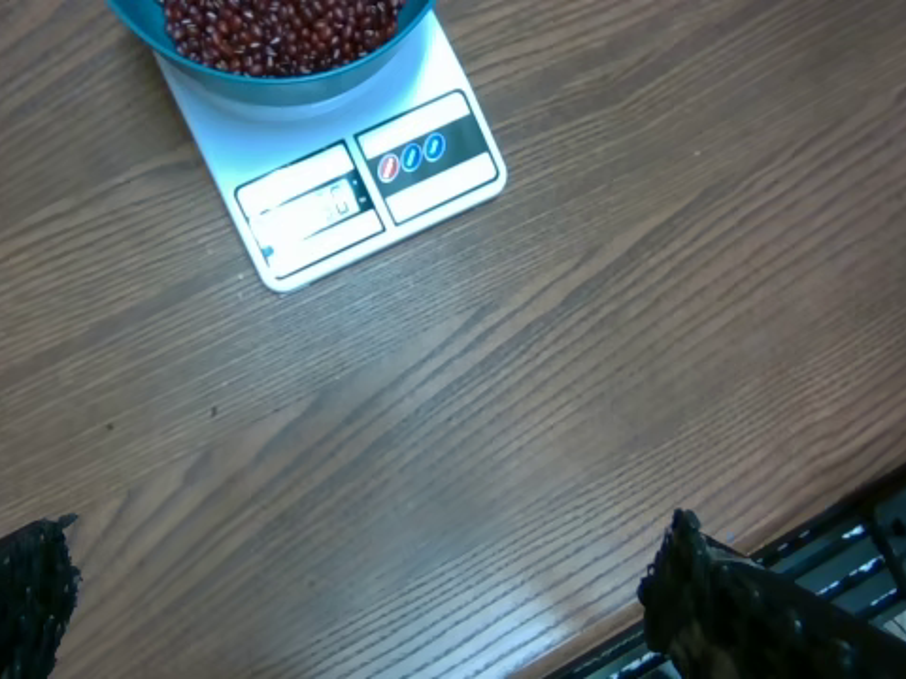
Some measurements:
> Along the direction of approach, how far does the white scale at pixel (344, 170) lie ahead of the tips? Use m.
0.275
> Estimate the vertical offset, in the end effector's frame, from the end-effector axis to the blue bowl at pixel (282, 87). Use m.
up 0.055
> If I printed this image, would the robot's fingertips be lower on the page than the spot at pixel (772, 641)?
no
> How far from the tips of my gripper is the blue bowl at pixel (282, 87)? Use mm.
221
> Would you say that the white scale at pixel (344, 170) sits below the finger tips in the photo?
no
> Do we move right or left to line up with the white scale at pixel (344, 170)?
left
